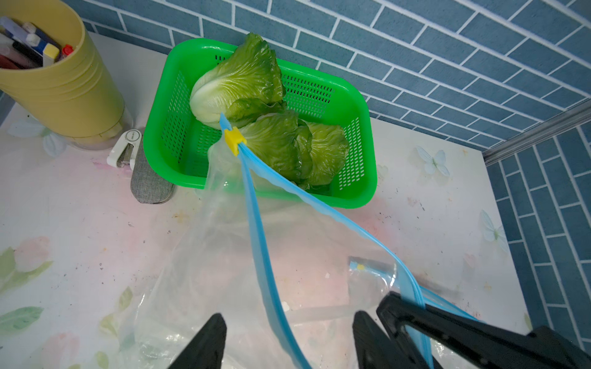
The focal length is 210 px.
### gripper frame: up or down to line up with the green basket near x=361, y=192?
Down.

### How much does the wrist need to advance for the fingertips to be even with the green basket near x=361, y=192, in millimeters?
Approx. 267 mm.

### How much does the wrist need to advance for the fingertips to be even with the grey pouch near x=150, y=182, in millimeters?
Approx. 241 mm.

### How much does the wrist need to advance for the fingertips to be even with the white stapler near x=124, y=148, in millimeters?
Approx. 280 mm.

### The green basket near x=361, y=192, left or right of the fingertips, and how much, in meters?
0.129 m right.

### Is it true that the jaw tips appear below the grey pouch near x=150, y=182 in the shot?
Yes.

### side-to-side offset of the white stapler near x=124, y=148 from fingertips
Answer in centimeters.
27.2 cm left.

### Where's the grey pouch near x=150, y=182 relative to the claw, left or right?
Left.

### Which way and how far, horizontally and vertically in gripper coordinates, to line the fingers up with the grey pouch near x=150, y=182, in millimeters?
220 mm left / 40 mm down.

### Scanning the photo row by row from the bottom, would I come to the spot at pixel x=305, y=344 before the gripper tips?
Yes.

